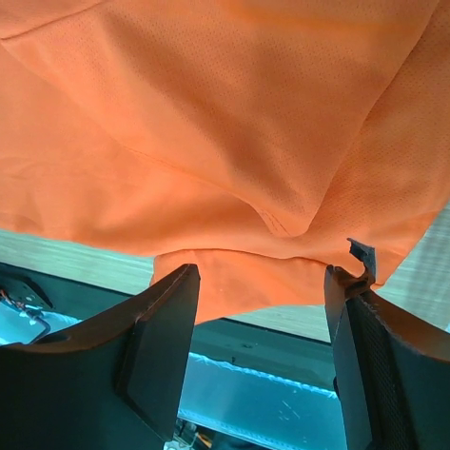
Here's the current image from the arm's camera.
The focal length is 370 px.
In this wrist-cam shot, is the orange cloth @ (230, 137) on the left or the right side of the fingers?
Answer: left
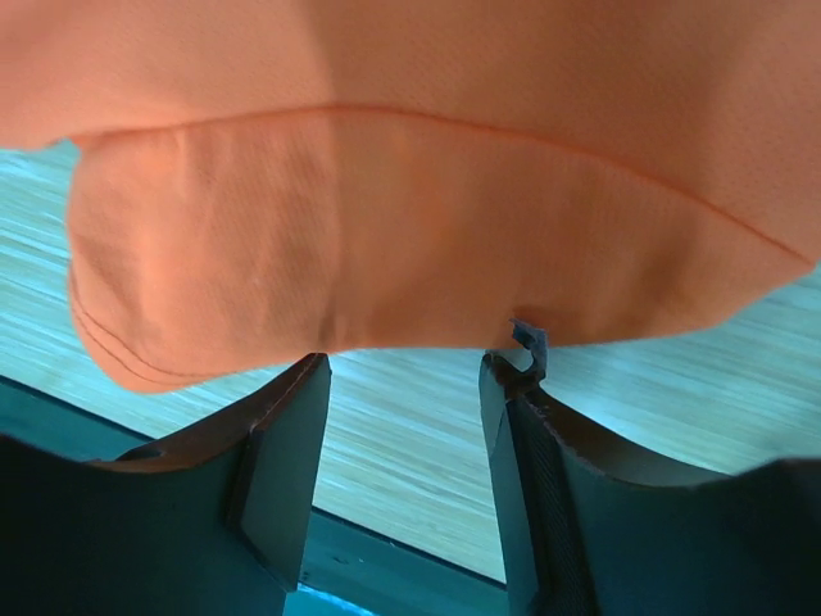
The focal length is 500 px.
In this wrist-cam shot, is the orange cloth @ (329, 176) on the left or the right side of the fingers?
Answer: left
